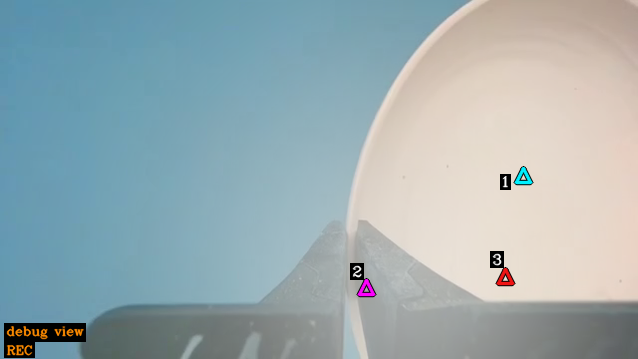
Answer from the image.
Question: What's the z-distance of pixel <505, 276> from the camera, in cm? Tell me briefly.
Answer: Pixel <505, 276> is at a depth of 14.0 cm.

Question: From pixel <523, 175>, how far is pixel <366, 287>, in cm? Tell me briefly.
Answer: Pixel <523, 175> and pixel <366, 287> sit about 9.9 cm from each other.

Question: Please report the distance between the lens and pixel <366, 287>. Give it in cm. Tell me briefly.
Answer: Seen from the camera, pixel <366, 287> lies at a depth of 8.1 cm.

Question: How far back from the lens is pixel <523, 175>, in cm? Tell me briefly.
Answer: Seen from the camera, pixel <523, 175> lies at a depth of 13.8 cm.

